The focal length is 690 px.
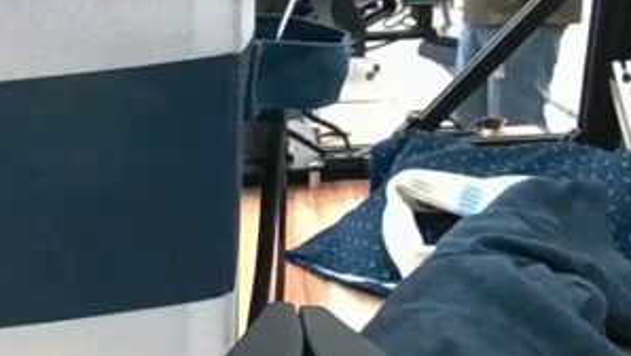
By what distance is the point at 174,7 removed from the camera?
0.490ft

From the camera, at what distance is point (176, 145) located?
163mm

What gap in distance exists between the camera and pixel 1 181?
0.153 meters

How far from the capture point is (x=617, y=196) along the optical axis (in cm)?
69.7

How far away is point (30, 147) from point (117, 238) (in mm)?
32

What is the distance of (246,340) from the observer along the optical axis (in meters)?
0.090

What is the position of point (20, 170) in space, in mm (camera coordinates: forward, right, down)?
(154, -69, -2)

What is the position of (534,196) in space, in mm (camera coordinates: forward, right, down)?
(494, 150, 13)

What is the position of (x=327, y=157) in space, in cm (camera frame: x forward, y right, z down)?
(88.0, 1.2, -2.4)

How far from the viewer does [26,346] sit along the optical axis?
17.5cm

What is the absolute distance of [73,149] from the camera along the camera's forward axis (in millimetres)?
155

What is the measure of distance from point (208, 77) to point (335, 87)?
0.487 ft

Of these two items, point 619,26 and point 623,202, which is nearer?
point 623,202

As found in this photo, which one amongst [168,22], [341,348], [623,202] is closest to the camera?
[341,348]

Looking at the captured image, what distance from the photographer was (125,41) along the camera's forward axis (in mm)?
149

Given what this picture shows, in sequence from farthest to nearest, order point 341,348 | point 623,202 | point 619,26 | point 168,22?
1. point 619,26
2. point 623,202
3. point 168,22
4. point 341,348

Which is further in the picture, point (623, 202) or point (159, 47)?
point (623, 202)

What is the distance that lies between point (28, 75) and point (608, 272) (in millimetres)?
410

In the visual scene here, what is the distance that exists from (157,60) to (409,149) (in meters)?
0.686

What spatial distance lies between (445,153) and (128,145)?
25.46 inches

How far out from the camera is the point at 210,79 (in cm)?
15.9
